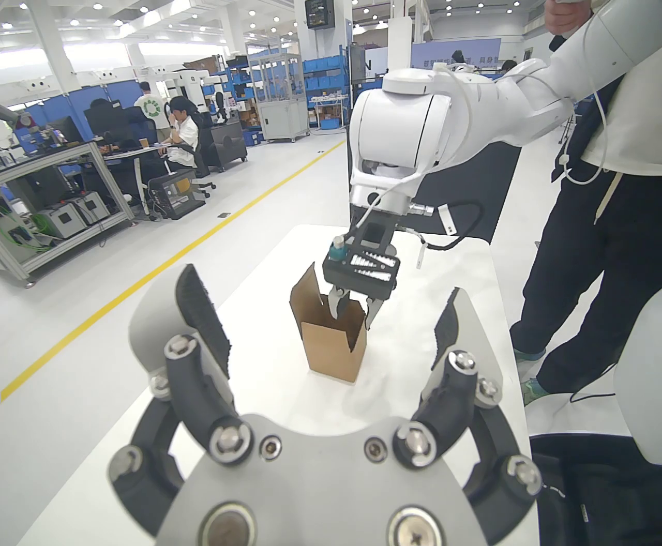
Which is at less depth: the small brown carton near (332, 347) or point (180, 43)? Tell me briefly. Looks like the small brown carton near (332, 347).
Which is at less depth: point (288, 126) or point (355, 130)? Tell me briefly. Looks like point (355, 130).
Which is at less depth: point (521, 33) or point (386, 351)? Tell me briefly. Looks like point (386, 351).
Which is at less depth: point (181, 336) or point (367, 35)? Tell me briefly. Looks like point (181, 336).
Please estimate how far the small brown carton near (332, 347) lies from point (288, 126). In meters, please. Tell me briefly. Just about 6.15 metres.
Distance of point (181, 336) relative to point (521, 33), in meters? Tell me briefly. It's about 8.27 metres.
